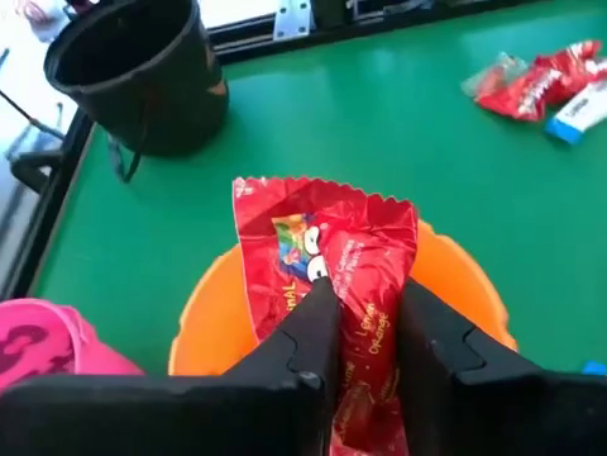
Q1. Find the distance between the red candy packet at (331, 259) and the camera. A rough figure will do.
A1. 4 inches

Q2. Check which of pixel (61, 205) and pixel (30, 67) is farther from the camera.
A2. pixel (30, 67)

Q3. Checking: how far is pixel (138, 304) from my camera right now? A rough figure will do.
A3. 17 inches

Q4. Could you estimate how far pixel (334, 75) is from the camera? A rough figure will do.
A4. 20 inches

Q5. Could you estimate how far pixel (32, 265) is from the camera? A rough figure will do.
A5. 19 inches

